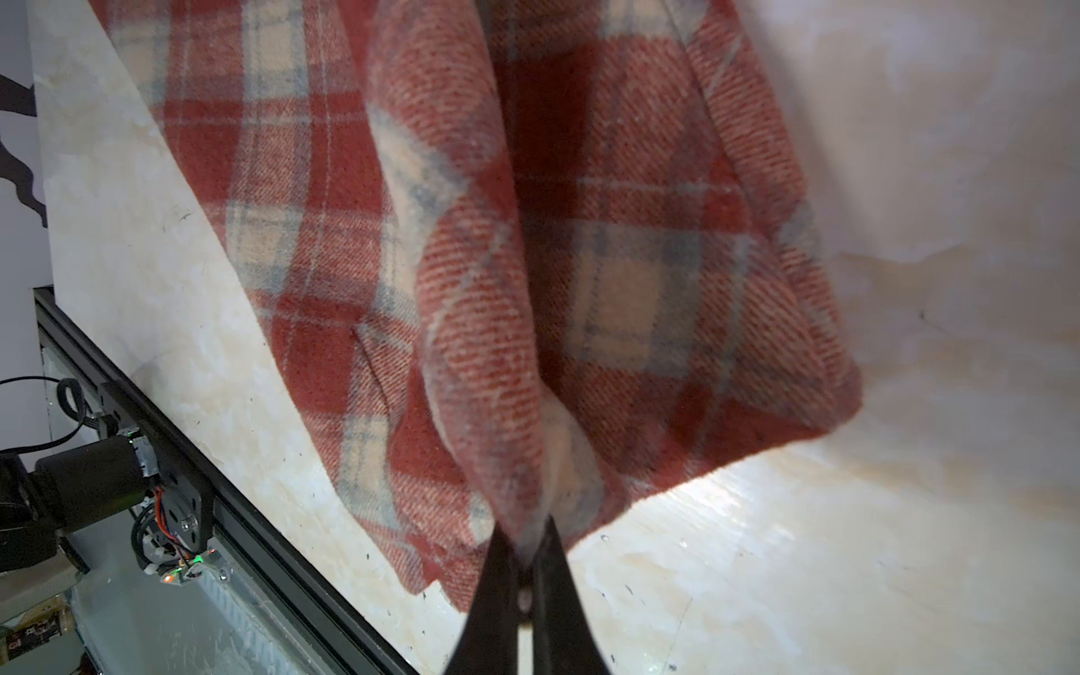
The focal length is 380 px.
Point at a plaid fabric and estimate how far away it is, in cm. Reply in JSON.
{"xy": [635, 284], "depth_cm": 12.3}
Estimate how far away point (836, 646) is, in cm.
12.8
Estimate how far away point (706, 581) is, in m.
0.145
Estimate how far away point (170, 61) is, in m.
0.228
